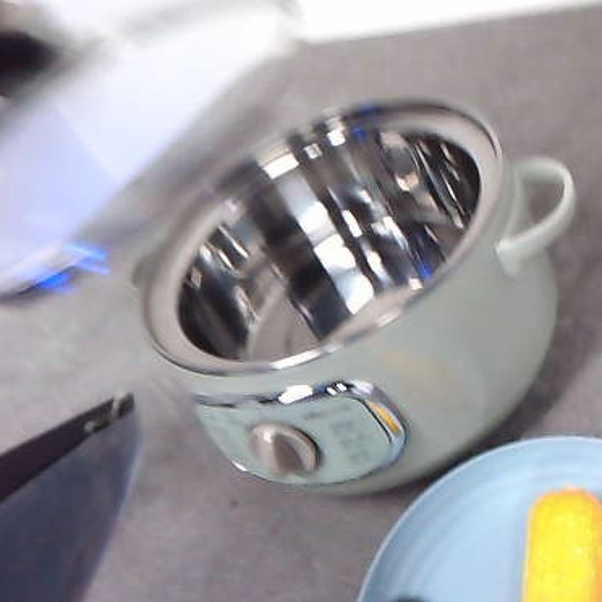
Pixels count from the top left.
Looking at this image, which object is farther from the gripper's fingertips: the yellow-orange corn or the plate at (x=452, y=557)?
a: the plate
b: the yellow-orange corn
a
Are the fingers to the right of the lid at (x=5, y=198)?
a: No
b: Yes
b
